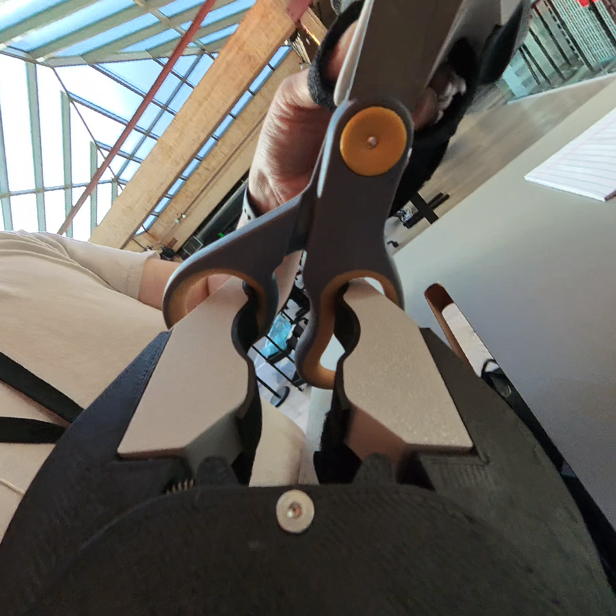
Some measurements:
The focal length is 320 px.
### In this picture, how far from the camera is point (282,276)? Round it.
0.29 metres

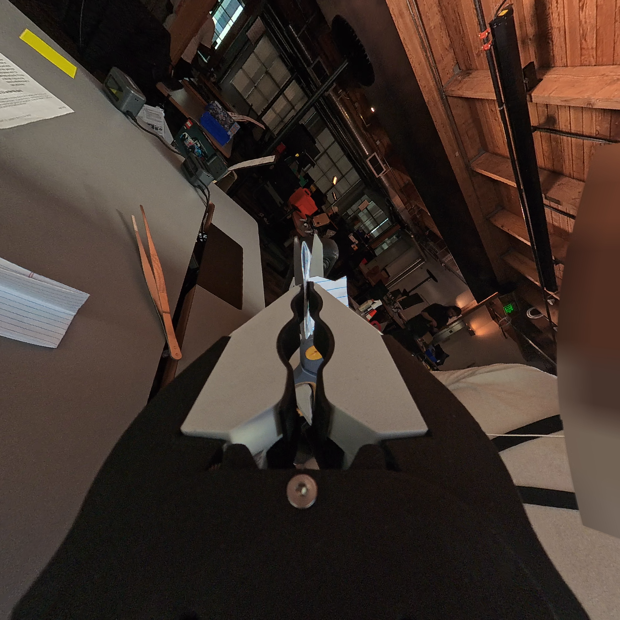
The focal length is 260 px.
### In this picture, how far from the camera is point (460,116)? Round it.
3.80 metres

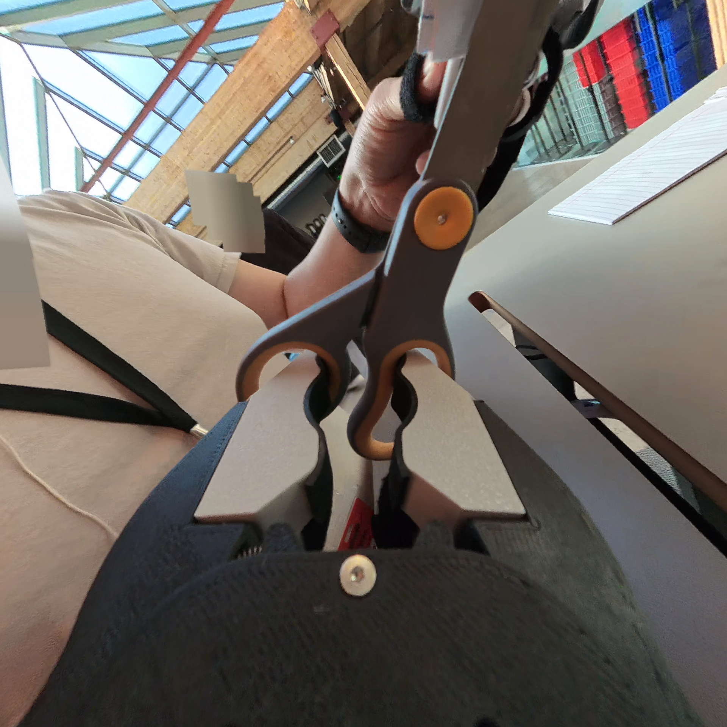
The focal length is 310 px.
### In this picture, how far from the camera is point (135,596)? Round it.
0.05 metres

